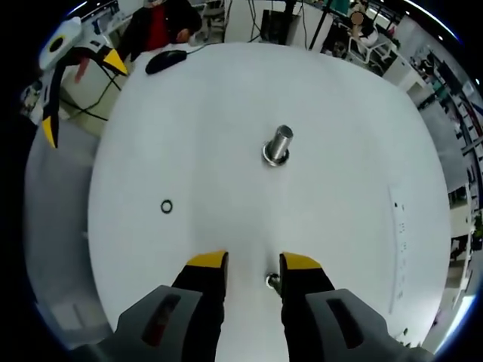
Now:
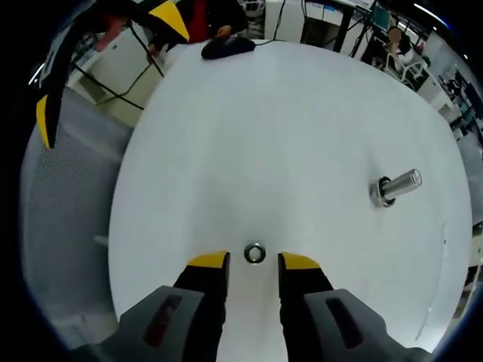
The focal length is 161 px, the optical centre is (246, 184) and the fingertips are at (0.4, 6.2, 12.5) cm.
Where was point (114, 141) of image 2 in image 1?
[86, 149]
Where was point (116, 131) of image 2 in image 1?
[88, 141]
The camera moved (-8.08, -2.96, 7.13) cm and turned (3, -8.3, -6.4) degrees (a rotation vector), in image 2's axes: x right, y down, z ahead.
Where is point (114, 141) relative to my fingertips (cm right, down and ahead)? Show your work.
In image 1: (86, 149)
Lens distortion: too large to triangulate
Depth by eye: about 16.8 cm
Right of the camera: about -19.2 cm
Down from the camera: about -6.3 cm
Offset = (right, down, depth) - fingertips = (-19.2, -6.3, 16.8) - (0.4, 6.2, 12.5) = (-19.6, -12.5, 4.3) cm
Would closing now pinch that exact spot? no
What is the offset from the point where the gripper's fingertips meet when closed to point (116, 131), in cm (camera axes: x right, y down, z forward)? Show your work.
In image 1: (88, 141)
Lens distortion: too large to triangulate
Depth by eye: about 17.0 cm
Right of the camera: about -19.3 cm
Down from the camera: about -7.9 cm
Offset = (right, down, depth) - fingertips = (-19.3, -7.9, 17.0) - (0.4, 6.2, 12.5) = (-19.7, -14.1, 4.5) cm
Would closing now pinch that exact spot? no
